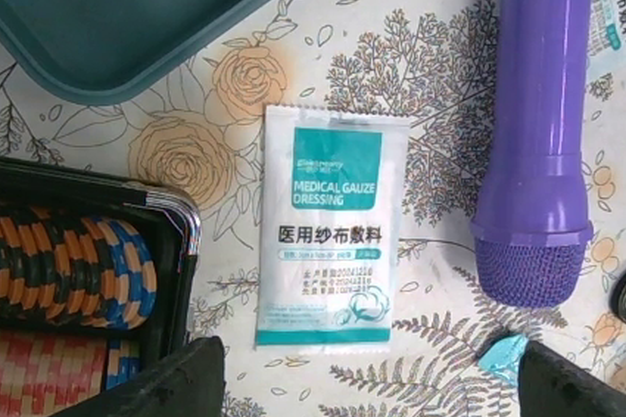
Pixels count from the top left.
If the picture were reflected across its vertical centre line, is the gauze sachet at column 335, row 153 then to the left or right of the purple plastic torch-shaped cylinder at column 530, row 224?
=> Right
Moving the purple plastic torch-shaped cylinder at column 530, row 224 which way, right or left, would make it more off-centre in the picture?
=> Right
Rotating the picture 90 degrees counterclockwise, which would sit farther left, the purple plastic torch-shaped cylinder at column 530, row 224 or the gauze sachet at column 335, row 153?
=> The gauze sachet
